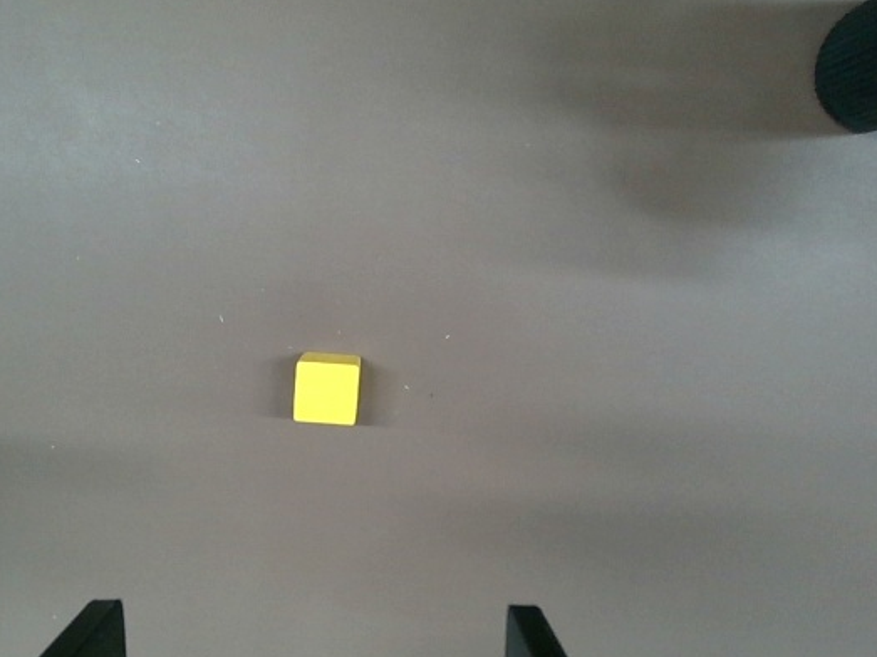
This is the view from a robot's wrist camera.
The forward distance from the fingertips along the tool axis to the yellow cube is 35 cm.
